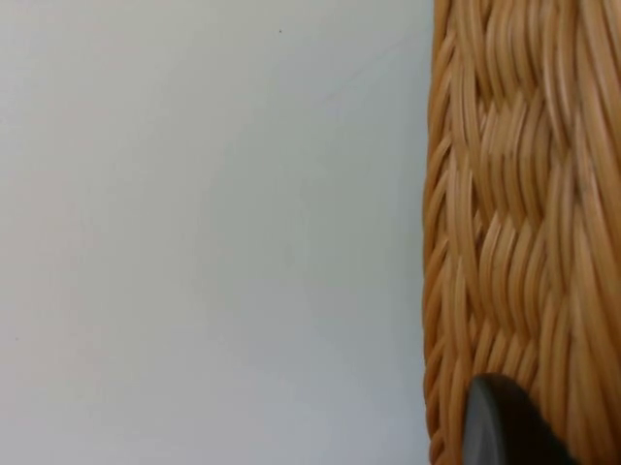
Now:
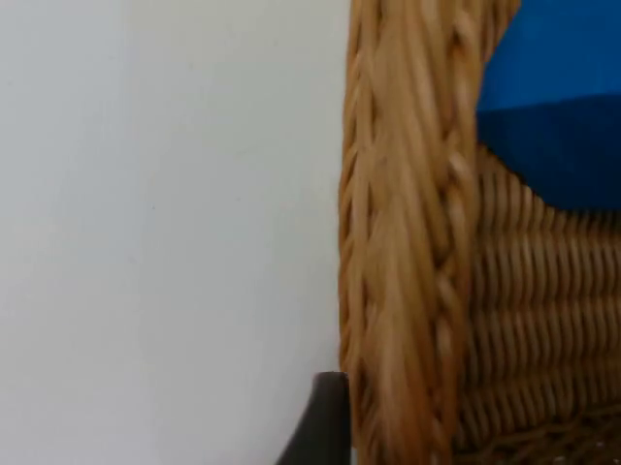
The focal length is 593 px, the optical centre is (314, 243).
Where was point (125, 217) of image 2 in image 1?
[85, 80]
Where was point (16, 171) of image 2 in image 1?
[22, 42]
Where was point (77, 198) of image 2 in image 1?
[56, 63]
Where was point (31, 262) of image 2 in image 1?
[25, 96]
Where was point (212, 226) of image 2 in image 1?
[142, 96]
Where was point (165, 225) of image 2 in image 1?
[111, 89]
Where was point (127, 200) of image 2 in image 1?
[87, 69]
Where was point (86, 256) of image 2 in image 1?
[59, 99]
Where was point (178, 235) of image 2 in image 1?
[119, 98]
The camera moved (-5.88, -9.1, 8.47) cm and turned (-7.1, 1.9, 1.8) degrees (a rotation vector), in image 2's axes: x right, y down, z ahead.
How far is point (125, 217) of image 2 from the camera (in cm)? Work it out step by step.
Same point in image 1: (85, 80)
Lens distortion: small
Corrected for the turn = (85, 80) rotated by (7.1, -1.9, -1.8) degrees = (45, 3)
Parallax in y = 3 - 217 = -214 px
Pixels from centre = 3 - 243 = -240 px
Depth = (focal length * move down - pixels from centre * move ahead) / parallax = (593 * (-9.1) - (-240) * 8.47) / (-214) = (-5396.3 - (-2032.8)) / (-214) = -3363.5 / (-214) = 15.7 cm
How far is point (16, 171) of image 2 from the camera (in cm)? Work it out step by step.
Same point in image 1: (22, 42)
Lens distortion: small
Corrected for the turn = (22, 42) rotated by (7.1, -1.9, -1.8) degrees = (-27, -38)
Parallax in y = -38 - 171 = -209 px
Pixels from centre = -38 - 243 = -281 px
Depth = (focal length * move down - pixels from centre * move ahead) / parallax = (593 * (-9.1) - (-281) * 8.47) / (-209) = (-5396.3 - (-2380.07)) / (-209) = -3016.23 / (-209) = 14.4 cm
